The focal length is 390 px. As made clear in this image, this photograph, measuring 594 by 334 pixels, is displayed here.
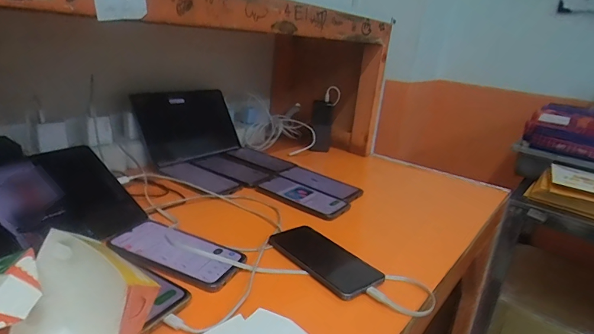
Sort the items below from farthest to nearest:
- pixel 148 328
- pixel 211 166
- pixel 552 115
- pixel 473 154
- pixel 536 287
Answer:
pixel 473 154 → pixel 536 287 → pixel 552 115 → pixel 211 166 → pixel 148 328

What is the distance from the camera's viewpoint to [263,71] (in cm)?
112.4

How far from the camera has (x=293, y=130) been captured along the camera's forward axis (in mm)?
1072

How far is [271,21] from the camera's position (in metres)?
0.613

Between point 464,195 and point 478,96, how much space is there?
1.711ft

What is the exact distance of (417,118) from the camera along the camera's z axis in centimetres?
145.7

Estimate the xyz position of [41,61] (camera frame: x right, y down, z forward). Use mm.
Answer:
(-454, -187, 684)

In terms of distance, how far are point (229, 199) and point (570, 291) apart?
3.744 ft

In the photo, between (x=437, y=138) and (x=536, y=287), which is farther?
(x=437, y=138)

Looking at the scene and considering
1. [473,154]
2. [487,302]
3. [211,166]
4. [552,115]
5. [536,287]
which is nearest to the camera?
[211,166]

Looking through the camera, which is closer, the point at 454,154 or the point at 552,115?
the point at 552,115

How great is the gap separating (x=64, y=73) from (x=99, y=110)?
0.085 metres

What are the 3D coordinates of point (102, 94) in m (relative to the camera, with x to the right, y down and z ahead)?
(-0.374, -0.140, 0.742)

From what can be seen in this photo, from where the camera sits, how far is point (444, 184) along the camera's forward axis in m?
0.906

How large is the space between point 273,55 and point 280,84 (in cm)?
9.1

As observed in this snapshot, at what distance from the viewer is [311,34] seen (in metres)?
0.707

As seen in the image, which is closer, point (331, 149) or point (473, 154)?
point (331, 149)

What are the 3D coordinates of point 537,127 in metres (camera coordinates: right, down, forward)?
(0.567, -0.094, 0.909)

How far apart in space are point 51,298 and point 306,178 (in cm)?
50.6

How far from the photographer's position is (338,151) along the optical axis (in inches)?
40.38

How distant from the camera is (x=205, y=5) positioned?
20.19 inches

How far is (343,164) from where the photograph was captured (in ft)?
3.371

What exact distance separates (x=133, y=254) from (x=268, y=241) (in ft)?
0.590
